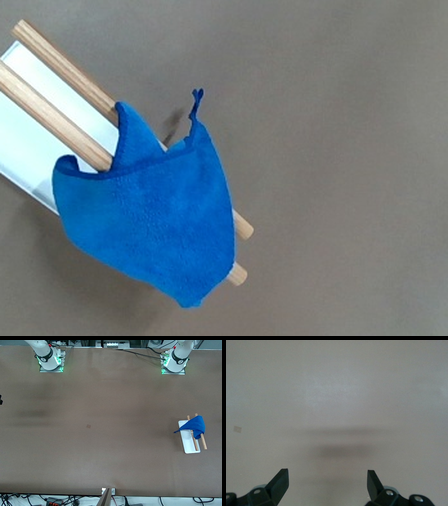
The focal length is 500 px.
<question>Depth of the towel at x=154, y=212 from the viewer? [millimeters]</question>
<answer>331</answer>
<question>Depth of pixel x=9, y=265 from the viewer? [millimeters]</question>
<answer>418</answer>
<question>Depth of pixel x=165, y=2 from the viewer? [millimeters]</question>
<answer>507</answer>
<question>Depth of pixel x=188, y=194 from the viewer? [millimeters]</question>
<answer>350</answer>
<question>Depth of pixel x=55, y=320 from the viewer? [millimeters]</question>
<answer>433</answer>
